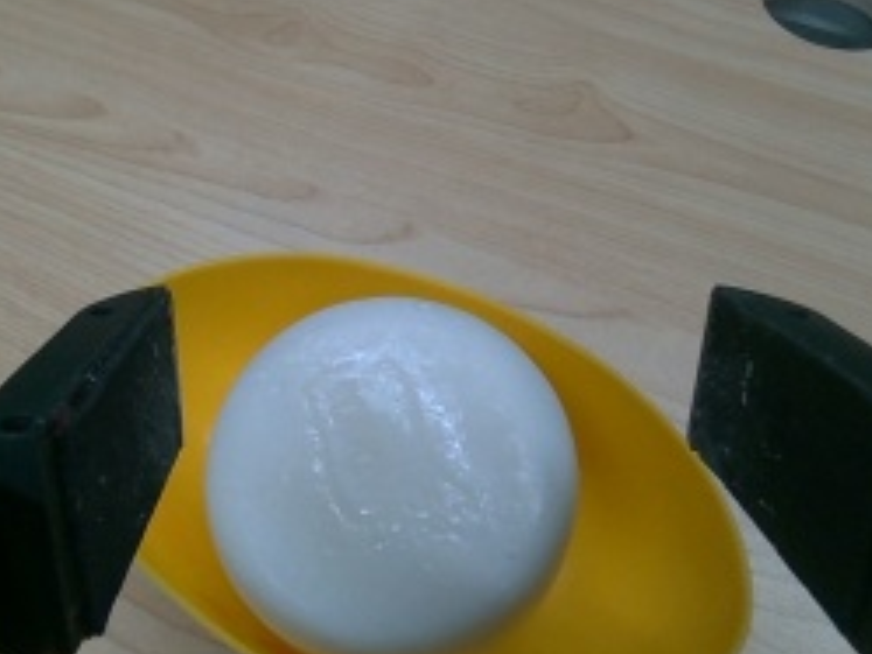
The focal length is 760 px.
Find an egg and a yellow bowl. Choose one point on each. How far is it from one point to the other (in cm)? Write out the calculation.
Egg: at (393, 470), depth ≈ 12.6 cm
Yellow bowl: at (625, 645), depth ≈ 12.8 cm
Gap across the image ≈ 4.9 cm
Depth gap = 12.8 - 12.6 = 0.2 cm
Straight-line distance = √(gap across the image² + depth gap²) = √(4.9² + 0.2²) = 4.9 cm
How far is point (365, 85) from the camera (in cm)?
25.6
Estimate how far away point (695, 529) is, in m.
0.130
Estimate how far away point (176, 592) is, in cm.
12.5
